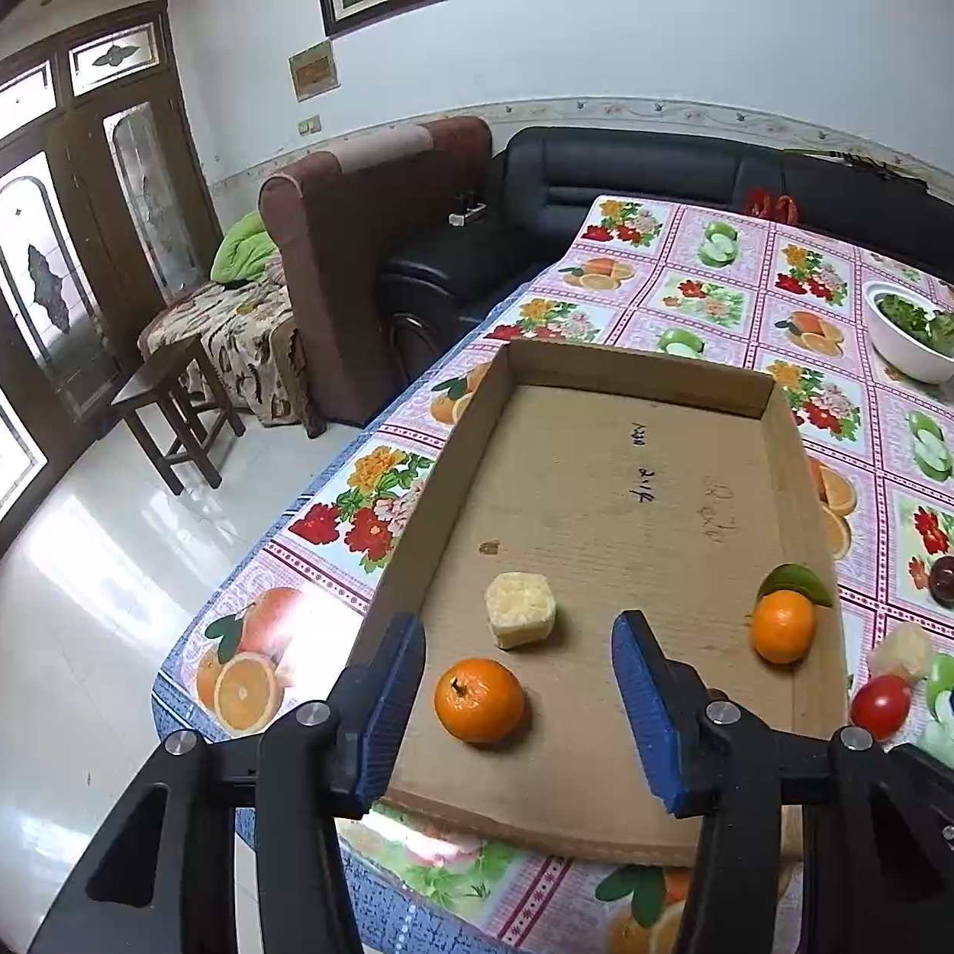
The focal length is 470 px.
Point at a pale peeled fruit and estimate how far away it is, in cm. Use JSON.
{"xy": [521, 604], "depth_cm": 20.2}
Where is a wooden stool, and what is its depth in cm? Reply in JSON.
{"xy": [156, 384], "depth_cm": 117.9}
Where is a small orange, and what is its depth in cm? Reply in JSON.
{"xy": [478, 697], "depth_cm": 17.0}
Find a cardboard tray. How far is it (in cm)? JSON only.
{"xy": [652, 484], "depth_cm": 27.8}
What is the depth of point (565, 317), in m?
0.43
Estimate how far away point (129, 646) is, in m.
1.07
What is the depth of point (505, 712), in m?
0.17
